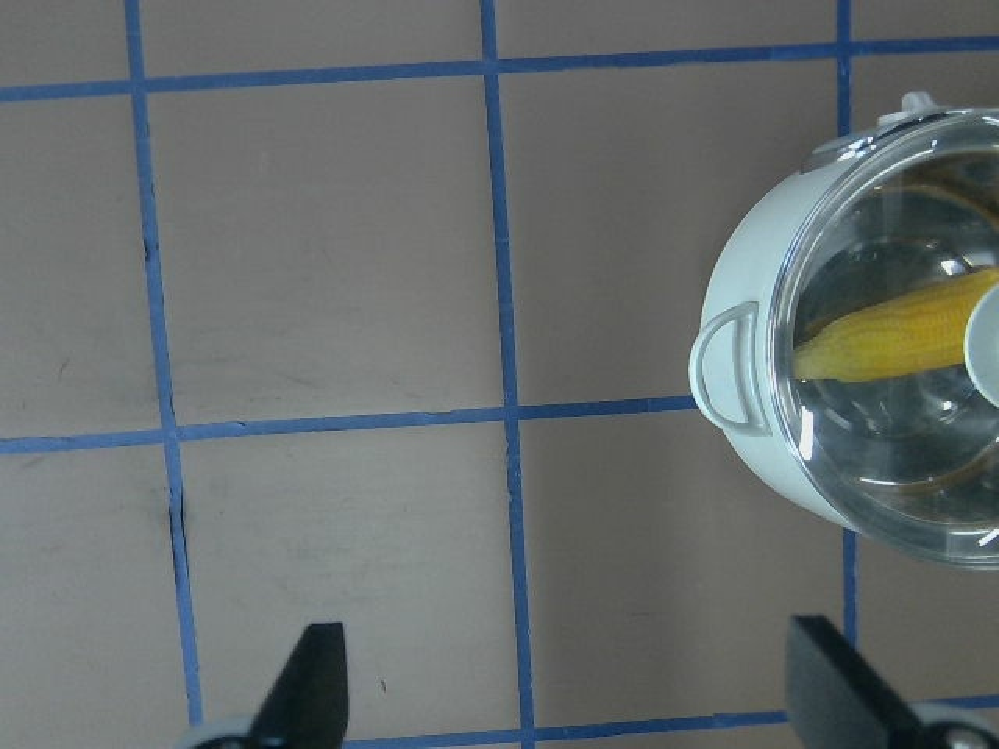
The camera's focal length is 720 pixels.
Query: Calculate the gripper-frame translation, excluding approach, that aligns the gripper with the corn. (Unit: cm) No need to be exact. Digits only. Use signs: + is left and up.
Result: [-22, 5]
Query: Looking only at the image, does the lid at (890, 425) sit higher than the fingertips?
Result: yes
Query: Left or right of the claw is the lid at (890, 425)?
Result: right
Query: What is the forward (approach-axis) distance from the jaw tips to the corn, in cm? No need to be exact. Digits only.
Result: 26
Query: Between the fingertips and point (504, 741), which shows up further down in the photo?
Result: point (504, 741)
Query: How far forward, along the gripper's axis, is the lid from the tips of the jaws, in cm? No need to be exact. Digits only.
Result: 30
